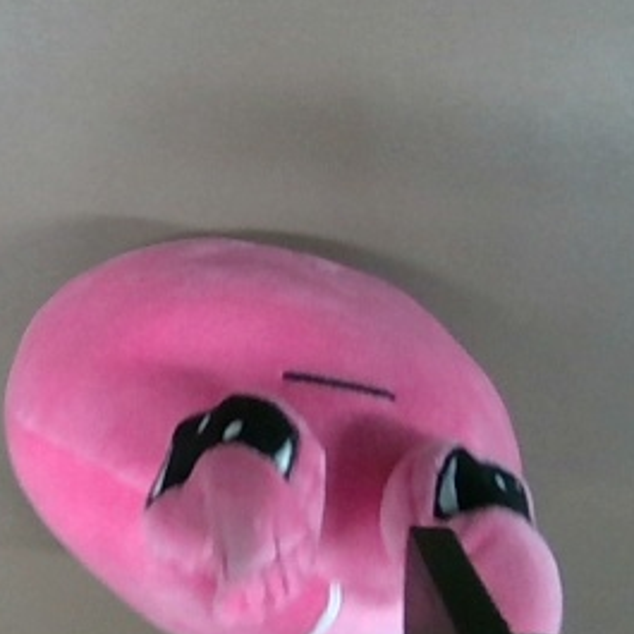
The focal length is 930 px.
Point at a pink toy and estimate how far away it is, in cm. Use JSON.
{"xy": [240, 417], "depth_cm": 24.4}
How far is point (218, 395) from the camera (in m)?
0.278
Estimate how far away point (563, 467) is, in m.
0.423
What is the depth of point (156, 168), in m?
0.390
